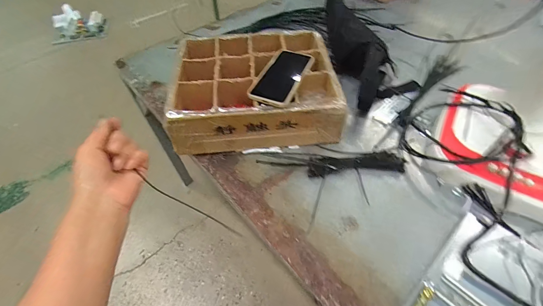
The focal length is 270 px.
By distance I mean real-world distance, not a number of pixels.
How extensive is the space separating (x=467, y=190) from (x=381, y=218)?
0.543 ft

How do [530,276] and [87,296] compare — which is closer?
[87,296]

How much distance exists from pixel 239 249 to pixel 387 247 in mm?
717

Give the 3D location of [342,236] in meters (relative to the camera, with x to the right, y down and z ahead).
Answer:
(0.117, 0.137, 0.452)

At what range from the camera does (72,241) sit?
278mm

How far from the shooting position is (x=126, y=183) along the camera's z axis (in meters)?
0.33

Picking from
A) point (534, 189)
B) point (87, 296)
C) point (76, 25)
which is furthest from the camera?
point (76, 25)

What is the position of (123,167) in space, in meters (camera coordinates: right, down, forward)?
(-0.191, 0.018, 0.354)

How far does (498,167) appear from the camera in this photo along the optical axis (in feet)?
1.53

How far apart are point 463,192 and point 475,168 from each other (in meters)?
0.05

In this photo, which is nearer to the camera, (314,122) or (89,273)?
(89,273)

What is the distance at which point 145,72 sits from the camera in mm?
783

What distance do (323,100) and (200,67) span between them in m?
0.28

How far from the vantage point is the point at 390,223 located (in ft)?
1.52

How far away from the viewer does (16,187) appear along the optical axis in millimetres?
1259

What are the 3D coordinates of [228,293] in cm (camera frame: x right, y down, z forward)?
(-15.4, 49.9, 97.7)

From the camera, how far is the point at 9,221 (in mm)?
1186

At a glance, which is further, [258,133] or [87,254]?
[258,133]

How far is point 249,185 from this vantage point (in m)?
0.52

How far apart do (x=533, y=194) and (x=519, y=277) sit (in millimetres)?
147

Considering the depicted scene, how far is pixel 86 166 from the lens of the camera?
0.32 m

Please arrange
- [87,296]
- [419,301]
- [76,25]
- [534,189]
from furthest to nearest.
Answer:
[76,25] → [534,189] → [419,301] → [87,296]

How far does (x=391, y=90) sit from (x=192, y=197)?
94.3cm
